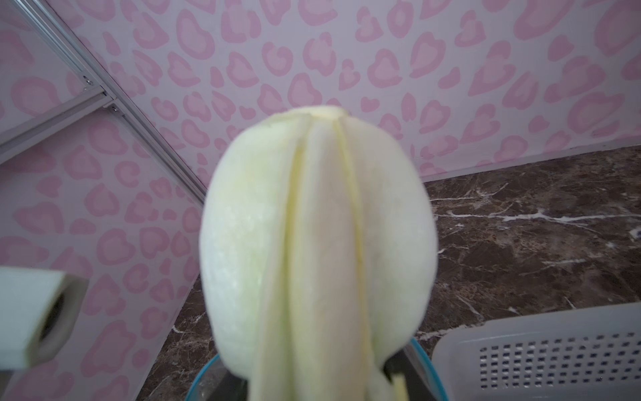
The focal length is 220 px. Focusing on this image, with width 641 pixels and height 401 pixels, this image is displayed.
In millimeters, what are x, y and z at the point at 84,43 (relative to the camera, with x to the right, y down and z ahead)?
(-473, -298, 454)

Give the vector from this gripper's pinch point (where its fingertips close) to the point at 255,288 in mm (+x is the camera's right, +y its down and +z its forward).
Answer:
(-16, -28, -33)

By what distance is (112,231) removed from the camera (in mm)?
484

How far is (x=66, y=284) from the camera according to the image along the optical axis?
9.4 centimetres

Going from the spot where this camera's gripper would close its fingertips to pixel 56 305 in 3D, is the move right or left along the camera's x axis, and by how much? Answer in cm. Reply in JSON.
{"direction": "left", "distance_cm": 11.1}

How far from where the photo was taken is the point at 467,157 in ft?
1.641

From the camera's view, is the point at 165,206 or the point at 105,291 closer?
the point at 105,291

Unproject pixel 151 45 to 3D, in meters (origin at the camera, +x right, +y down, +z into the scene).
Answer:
(-0.329, -0.286, 0.443)

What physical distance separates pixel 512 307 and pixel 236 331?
395 mm

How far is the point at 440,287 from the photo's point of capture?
357mm

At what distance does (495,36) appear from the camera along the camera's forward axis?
0.359 m

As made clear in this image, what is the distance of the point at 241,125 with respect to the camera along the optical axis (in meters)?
0.529

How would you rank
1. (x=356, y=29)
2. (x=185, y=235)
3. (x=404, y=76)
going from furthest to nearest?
(x=185, y=235)
(x=404, y=76)
(x=356, y=29)

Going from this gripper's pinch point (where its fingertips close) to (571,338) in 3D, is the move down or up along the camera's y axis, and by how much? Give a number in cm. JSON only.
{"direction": "down", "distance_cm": 6.8}

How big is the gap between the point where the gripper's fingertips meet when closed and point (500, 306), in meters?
0.349

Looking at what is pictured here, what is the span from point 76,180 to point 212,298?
0.586 metres

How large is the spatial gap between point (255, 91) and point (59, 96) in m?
0.370

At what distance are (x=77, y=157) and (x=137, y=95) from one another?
173mm

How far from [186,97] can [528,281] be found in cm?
70.3

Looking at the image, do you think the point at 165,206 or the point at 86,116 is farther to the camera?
the point at 165,206

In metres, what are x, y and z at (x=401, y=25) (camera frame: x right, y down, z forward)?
(0.136, -0.269, 0.369)

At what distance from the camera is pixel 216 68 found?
45.3cm

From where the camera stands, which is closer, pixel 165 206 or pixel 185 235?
pixel 165 206

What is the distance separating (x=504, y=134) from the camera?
45.7 centimetres

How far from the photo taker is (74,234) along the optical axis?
429 millimetres

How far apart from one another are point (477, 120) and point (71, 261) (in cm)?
81.9

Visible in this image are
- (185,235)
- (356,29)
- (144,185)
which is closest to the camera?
(356,29)
